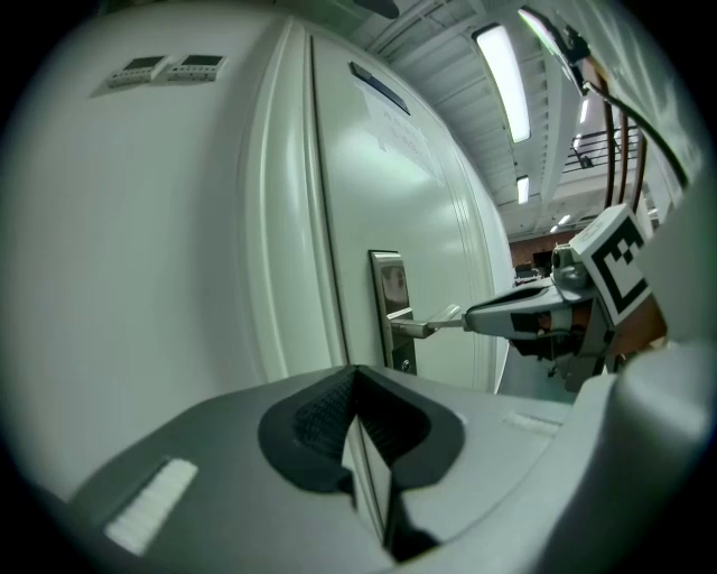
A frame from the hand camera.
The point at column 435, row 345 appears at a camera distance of 35.1 cm.
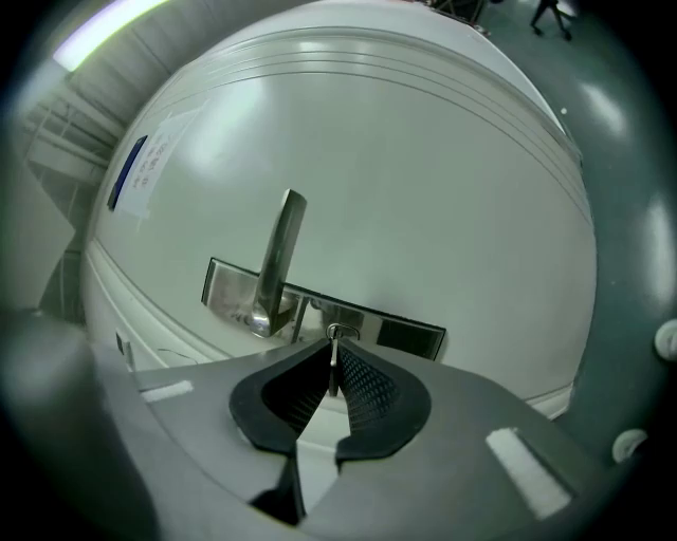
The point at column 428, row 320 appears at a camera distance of 17.6 cm.
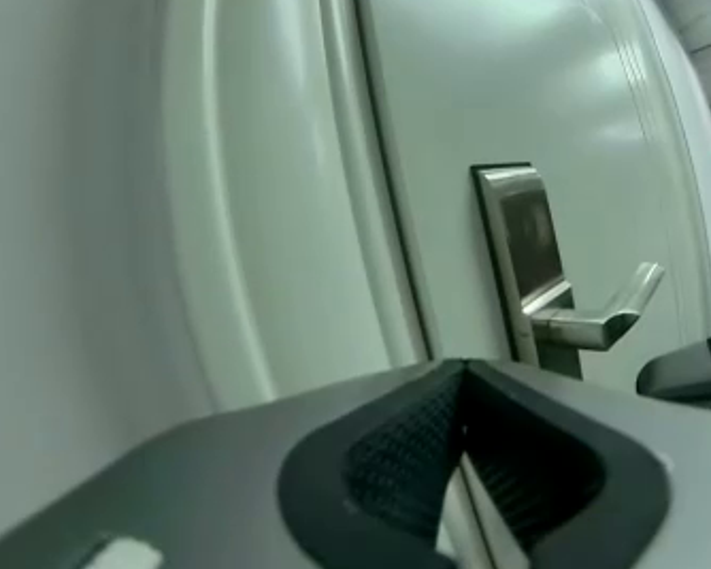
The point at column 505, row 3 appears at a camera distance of 20.8 cm.
